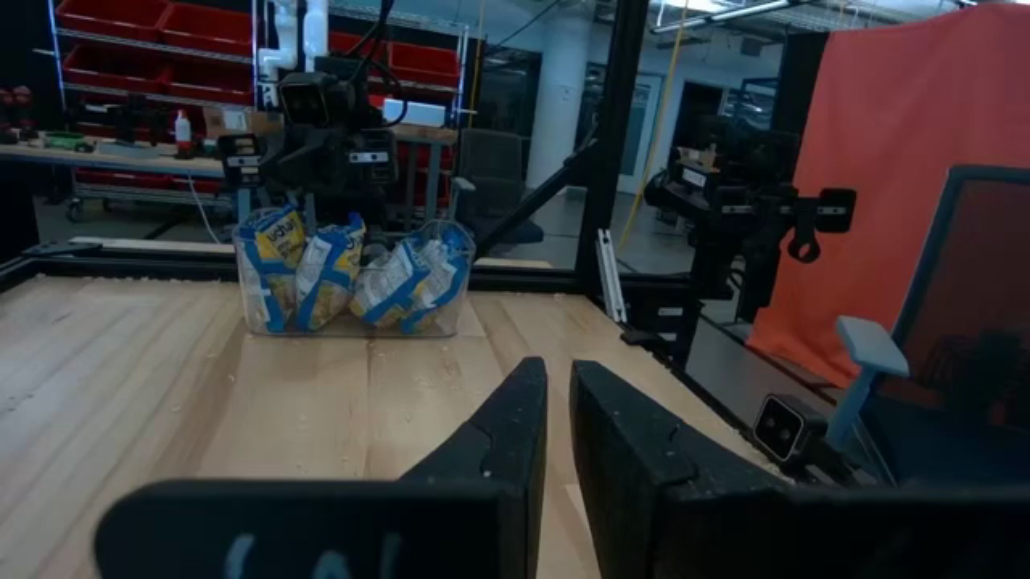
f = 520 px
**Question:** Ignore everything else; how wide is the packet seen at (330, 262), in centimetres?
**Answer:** 5.6

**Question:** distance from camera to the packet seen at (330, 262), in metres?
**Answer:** 0.532

